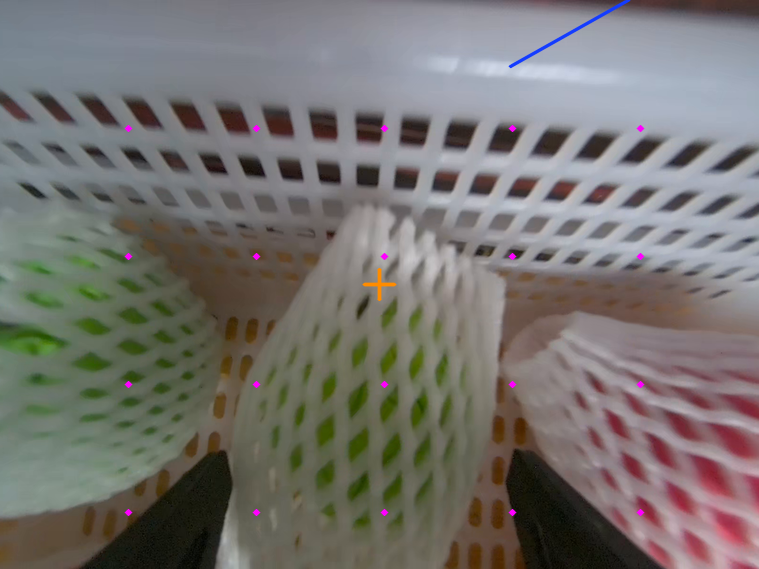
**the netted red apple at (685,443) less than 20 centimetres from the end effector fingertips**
Yes

